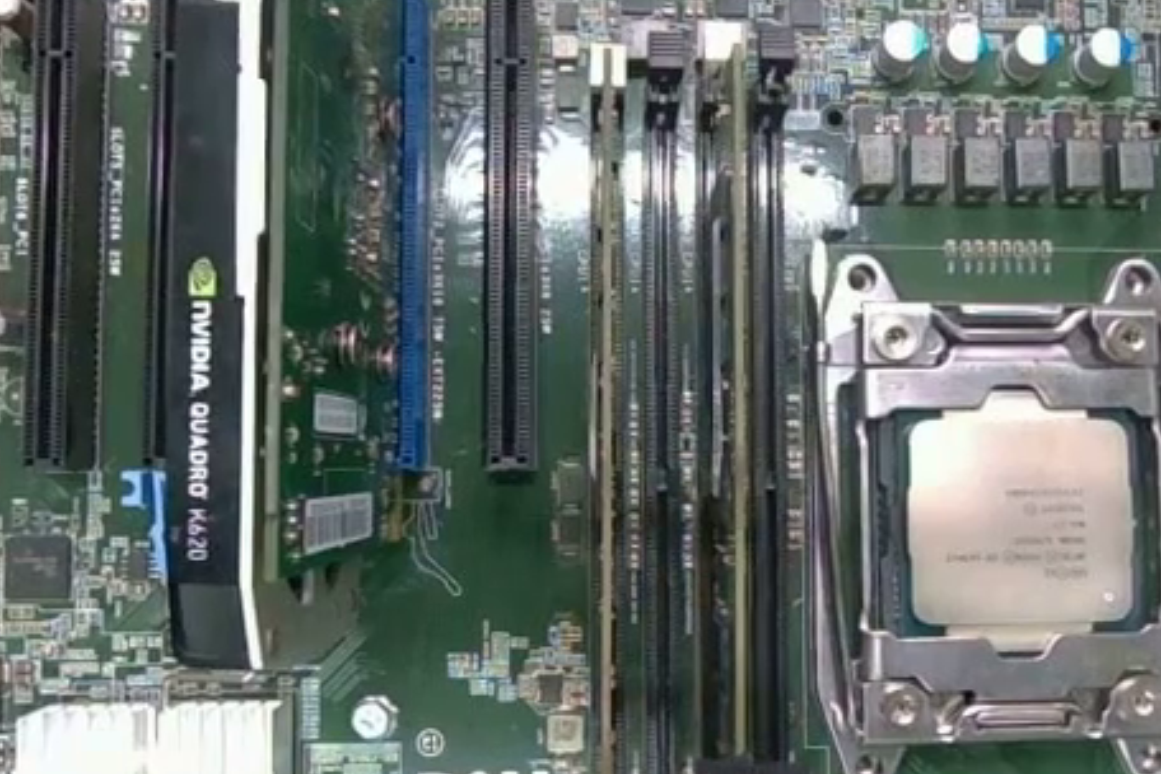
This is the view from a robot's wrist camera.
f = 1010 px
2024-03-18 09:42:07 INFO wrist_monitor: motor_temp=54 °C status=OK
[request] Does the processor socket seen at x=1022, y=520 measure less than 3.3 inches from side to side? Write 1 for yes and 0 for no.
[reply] 1
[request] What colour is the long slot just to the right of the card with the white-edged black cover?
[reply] blue
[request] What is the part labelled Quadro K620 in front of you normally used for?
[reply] producing images for a display
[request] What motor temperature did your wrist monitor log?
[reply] 54 °C
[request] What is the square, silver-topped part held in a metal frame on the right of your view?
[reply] a computer processor (CPU)
